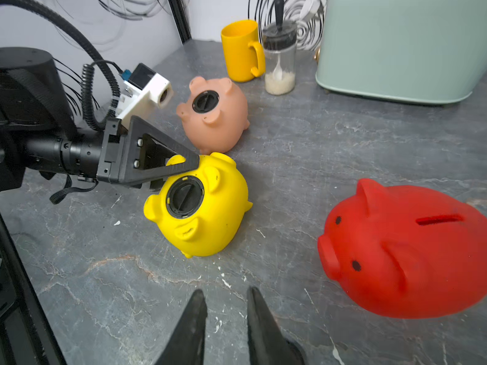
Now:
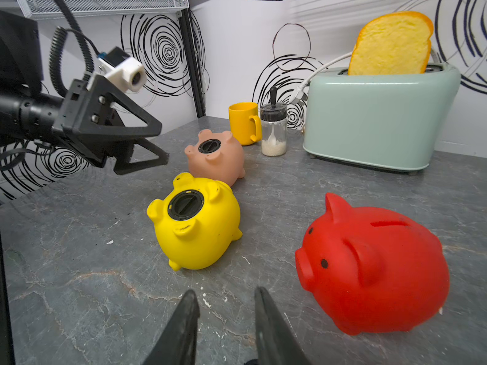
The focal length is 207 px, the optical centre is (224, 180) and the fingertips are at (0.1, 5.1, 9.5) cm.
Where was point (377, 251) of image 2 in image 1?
[424, 260]
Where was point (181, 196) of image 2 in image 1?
[178, 186]
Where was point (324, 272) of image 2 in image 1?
[356, 273]
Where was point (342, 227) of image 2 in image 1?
[380, 226]
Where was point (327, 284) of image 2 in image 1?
[358, 284]
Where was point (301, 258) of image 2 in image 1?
[325, 246]
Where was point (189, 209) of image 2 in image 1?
[189, 200]
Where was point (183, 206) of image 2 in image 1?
[183, 197]
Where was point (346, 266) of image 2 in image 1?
[385, 274]
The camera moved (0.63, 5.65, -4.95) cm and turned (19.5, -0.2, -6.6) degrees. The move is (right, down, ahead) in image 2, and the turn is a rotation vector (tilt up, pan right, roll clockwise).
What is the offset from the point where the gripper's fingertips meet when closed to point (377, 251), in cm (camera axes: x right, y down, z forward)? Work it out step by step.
Match in image 1: (424, 260)
Lens distortion: small
With the camera's turn undone = (424, 260) rotated by (-19.5, 0.2, 6.6) degrees = (459, 390)
Shift in y = 390 - 251 = 139 px
Pixels from centre = 390 - 180 = 210 px
Depth = (focal length × move down - pixels from centre × move ahead) / shift = (207 × 5.65 - 210 × (-4.95)) / 139 = (1169.55 - (-1039.5)) / 139 = 2209.05 / 139 = 15.9 cm
Right of the camera ≈ 11.7 cm
Down from the camera ≈ 5.1 cm
Offset = (right, down, depth) - fingertips = (11.7, 5.1, 15.9) - (0.1, 5.1, 9.5) = (11.6, 0.0, 6.4) cm
Between the fingers? no
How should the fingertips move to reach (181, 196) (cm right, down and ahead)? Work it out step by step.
Match in image 1: (178, 186)
Lens distortion: small
With the camera's turn undone = (178, 186) rotated by (-19.5, 0.2, 6.6) degrees = (171, 254)
Shift in y = 254 - 196 = 58 px
Pixels from centre = 254 - 180 = 74 px
Depth = (focal length × move down - pixels from centre × move ahead) / shift = (207 × 5.65 - 74 × (-4.95)) / 58 = (1169.55 - (-366.3)) / 58 = 1535.85 / 58 = 26.5 cm
Right of the camera = (x - centre x) × depth / focal length = (181 - 224) × 26.5 / 207 = -5.5 cm
Down from the camera = (y - centre y) × depth / focal length = (196 - 180) × 26.5 / 207 = 2.0 cm
Offset = (right, down, depth) - fingertips = (-5.5, 2.0, 26.5) - (0.1, 5.1, 9.5) = (-5.6, -3.1, 17.0) cm
Between the fingers? no
